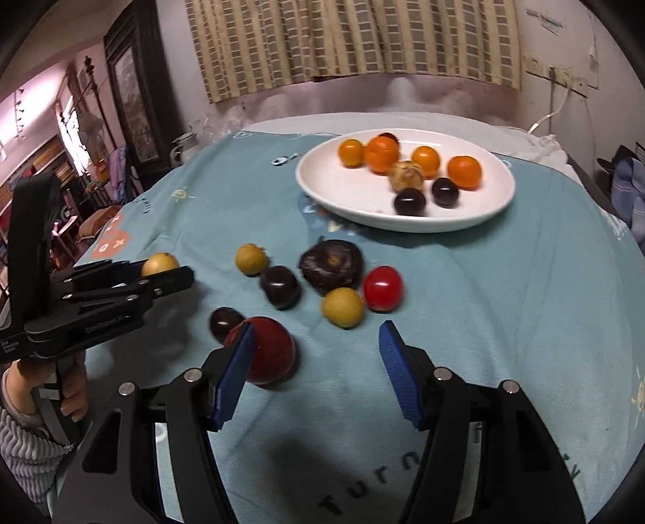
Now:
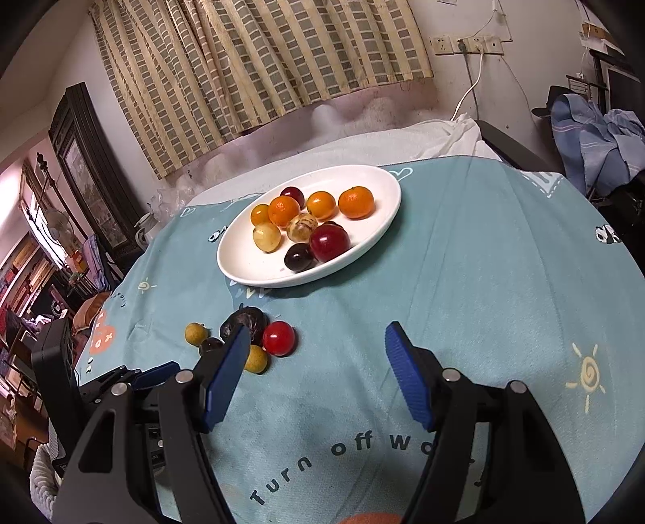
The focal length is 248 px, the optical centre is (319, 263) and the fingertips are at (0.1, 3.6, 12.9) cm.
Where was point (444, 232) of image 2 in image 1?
[551, 231]
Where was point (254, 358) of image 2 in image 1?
[347, 305]
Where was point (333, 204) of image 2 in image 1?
[438, 165]
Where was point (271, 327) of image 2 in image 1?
[376, 272]
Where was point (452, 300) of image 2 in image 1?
[562, 297]
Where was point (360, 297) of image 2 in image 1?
[476, 266]
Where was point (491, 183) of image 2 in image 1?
[584, 204]
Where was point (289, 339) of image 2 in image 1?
[397, 292]
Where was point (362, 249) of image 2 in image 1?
[481, 218]
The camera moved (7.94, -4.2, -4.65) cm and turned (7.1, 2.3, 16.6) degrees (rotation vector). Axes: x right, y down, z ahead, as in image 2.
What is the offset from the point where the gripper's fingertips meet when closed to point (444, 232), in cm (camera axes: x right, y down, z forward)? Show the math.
In image 1: (551, 231)
Lens distortion: too large to triangulate
Depth ≈ 22.0 cm
Right of the camera ≈ 12.3 cm
Down from the camera ≈ -3.0 cm
From the fingertips = (right, down, depth) − fingertips = (12.3, -3.0, 22.0) − (0.1, 3.6, 12.9) = (12.2, -6.6, 9.1) cm
Between the fingers? no
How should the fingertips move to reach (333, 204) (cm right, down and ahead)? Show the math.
In image 1: (438, 165)
Lens distortion: too large to triangulate
Depth ≈ 31.8 cm
Right of the camera = (x − centre x) × depth ÷ focal length = (333 − 319) × 31.8 ÷ 248 = 1.8 cm
Down from the camera = (y − centre y) × depth ÷ focal length = (204 − 263) × 31.8 ÷ 248 = -7.6 cm
From the fingertips = (right, down, depth) − fingertips = (1.8, -7.6, 31.8) − (0.1, 3.6, 12.9) = (1.7, -11.2, 18.9) cm
Between the fingers? no
